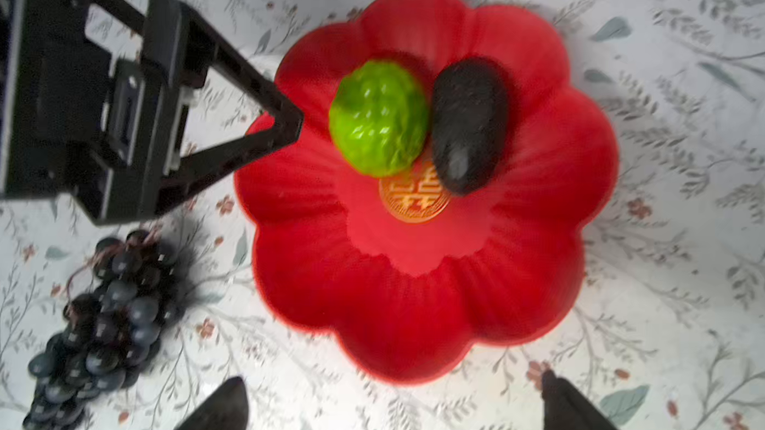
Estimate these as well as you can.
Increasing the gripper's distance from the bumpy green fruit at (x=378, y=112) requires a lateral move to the right.
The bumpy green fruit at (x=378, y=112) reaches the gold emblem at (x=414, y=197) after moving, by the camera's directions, 2.5 cm to the right, 5.2 cm down and 5.0 cm forward.
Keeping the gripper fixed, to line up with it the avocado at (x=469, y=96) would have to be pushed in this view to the left.
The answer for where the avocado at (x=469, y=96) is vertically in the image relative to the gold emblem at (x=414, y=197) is up.
